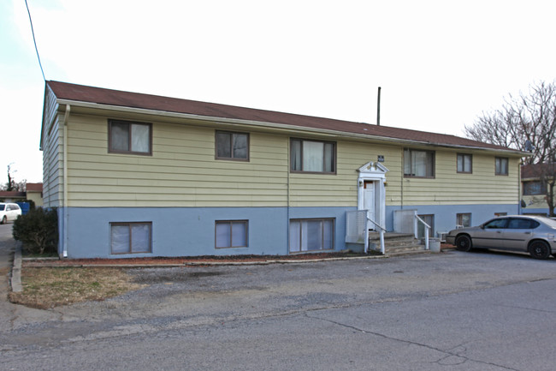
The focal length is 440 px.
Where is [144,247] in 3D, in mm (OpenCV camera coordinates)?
(-3797, 1758, 12641)

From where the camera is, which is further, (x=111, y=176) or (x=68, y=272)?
(x=111, y=176)

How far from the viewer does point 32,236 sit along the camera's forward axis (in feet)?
40.0

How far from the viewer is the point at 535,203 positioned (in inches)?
1473

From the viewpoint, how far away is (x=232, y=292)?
28.6 feet

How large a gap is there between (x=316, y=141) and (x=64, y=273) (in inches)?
366

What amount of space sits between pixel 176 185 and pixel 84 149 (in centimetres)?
269

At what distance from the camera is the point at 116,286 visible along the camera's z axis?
882cm

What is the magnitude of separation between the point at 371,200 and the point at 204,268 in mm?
8246

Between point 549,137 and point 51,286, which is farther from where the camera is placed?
point 549,137

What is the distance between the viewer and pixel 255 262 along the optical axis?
40.9 ft

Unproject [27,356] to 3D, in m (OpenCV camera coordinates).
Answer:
(-2.79, 1.91, 4.93)

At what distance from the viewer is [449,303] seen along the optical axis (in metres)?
8.00

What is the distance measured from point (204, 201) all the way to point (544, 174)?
27.9 m

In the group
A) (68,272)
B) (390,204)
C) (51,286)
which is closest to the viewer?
(51,286)

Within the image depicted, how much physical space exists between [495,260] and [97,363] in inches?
509

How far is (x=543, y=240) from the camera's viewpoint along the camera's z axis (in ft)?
46.9

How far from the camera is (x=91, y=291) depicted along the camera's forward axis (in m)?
8.25

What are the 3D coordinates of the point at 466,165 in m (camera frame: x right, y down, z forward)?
(8.73, -0.91, 20.48)

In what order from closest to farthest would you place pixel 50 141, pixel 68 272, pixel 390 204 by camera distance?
pixel 68 272, pixel 50 141, pixel 390 204

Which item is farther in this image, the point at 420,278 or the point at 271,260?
the point at 271,260

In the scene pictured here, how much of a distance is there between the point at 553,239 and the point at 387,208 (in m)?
5.65

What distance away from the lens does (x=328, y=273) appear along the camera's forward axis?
1120 centimetres
